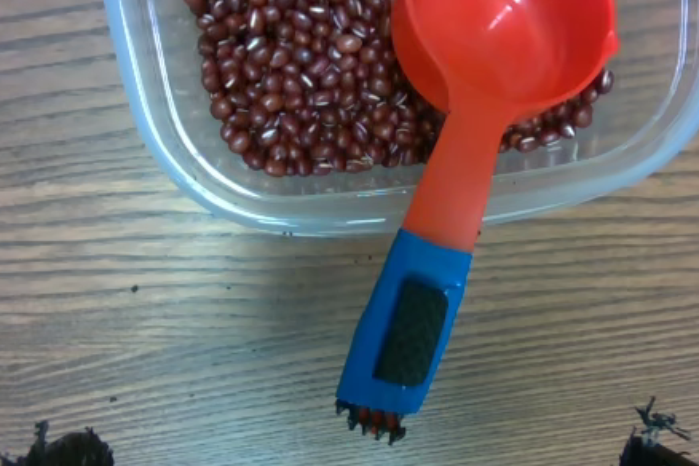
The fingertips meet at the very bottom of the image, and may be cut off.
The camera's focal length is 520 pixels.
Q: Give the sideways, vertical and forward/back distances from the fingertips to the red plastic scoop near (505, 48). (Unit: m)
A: 0.037 m to the right, 0.068 m up, 0.084 m forward
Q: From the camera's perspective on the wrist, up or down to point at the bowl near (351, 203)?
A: up
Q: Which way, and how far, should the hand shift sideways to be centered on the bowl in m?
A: 0.005 m to the left
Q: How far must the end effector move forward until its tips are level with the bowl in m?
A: 0.066 m
